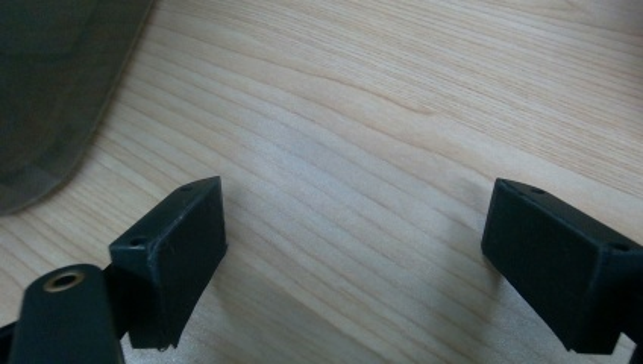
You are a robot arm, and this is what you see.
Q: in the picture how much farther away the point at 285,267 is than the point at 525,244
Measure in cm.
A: Approximately 2.4 cm.
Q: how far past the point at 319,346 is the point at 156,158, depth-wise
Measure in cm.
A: Approximately 2.8 cm.
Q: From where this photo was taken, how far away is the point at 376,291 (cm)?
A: Approximately 9.5 cm.
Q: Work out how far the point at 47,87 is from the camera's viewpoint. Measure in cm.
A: Approximately 13.2 cm.
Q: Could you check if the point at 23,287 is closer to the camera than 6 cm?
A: No.
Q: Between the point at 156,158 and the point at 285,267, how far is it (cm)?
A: Approximately 6.2 cm.
